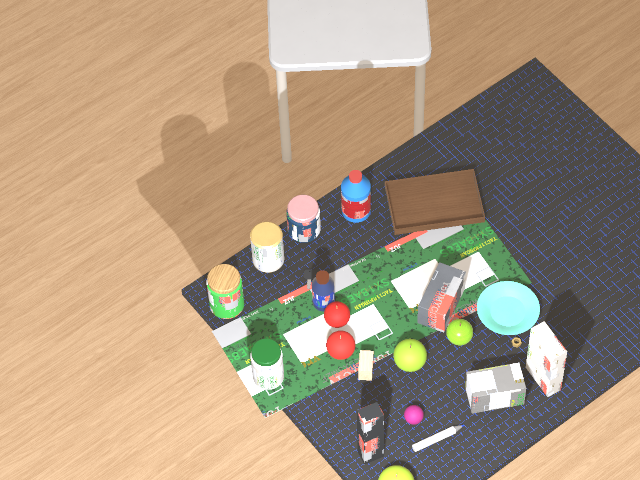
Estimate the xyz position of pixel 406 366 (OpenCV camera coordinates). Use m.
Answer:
(0.191, 0.280, 4.274)

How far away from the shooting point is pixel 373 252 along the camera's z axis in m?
4.490

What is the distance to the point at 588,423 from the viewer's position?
5.109 meters

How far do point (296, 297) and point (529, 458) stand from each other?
3.202 ft

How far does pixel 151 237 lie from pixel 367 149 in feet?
2.236

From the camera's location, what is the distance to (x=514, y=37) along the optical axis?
5818 mm

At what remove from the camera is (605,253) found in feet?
14.678

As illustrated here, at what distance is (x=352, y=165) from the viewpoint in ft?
18.304

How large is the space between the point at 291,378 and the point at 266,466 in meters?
0.806

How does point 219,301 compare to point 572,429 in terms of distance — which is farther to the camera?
point 572,429

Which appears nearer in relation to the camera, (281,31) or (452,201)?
(452,201)

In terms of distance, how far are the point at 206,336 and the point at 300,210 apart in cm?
94.2

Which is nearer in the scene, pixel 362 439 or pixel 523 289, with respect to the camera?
pixel 362 439

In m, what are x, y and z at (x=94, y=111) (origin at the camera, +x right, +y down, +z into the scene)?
(-0.666, -0.380, 5.708)

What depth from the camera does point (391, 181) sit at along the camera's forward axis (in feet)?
15.005

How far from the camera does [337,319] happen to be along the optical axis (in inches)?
170.92

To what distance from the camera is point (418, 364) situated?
4.275 metres
